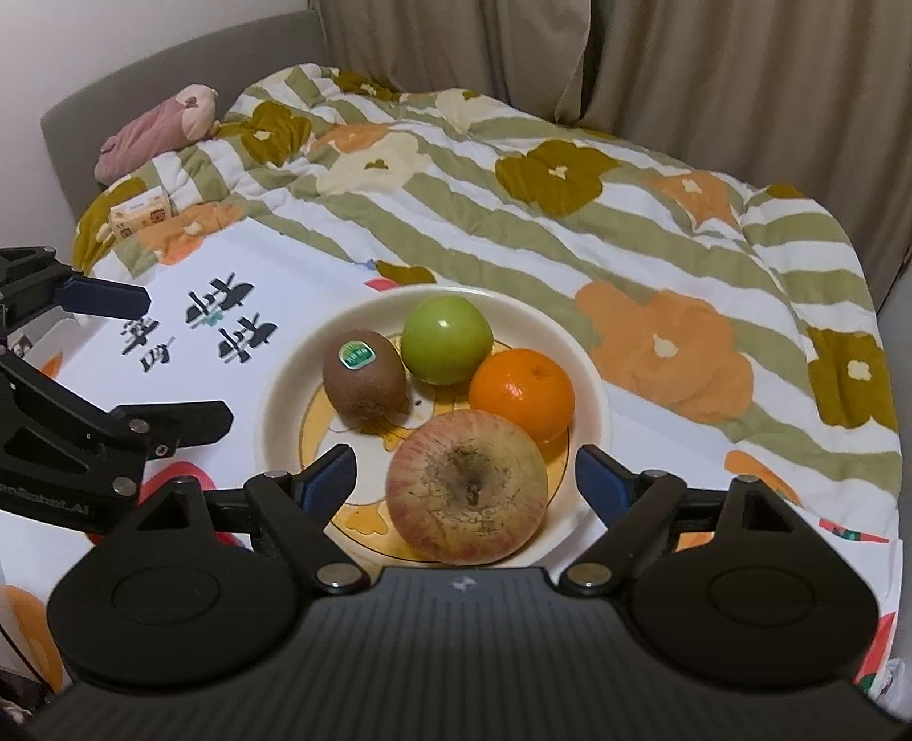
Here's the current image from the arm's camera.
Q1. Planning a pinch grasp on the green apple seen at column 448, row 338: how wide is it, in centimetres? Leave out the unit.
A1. 5.2

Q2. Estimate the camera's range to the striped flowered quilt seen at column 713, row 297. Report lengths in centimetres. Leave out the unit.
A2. 57.4

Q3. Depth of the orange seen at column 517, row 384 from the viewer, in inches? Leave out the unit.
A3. 8.8

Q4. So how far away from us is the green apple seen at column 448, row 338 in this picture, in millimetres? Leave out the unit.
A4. 245

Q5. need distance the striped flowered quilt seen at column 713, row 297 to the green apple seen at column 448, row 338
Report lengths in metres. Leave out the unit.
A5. 0.523

